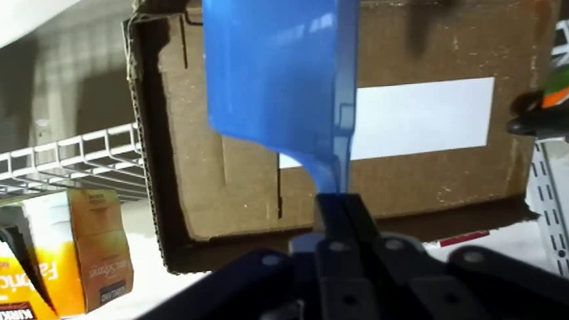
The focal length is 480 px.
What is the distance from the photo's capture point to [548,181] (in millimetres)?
658

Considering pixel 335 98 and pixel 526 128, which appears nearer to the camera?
pixel 335 98

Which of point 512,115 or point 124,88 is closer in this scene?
point 512,115

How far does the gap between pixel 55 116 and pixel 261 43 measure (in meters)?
0.725

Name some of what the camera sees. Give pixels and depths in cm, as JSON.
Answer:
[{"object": "orange carton", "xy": [61, 266], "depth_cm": 47.4}, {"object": "cup", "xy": [272, 48], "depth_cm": 16.2}]

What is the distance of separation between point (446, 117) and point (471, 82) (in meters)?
0.029

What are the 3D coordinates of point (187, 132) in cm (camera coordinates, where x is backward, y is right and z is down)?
(-30.4, -6.2, -1.7)

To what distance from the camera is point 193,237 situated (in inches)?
13.05

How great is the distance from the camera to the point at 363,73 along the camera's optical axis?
1.042 feet

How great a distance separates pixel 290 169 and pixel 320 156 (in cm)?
17.0

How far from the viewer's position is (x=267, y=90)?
16.8 centimetres

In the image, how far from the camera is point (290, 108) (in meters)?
0.163

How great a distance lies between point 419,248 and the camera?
0.129 meters

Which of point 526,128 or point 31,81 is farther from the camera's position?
point 31,81

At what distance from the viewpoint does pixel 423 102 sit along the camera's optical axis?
13.30 inches

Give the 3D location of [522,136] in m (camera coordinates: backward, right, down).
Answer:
(-0.375, 0.179, -0.018)

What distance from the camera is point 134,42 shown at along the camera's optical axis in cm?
25.8

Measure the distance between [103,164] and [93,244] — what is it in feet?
0.333
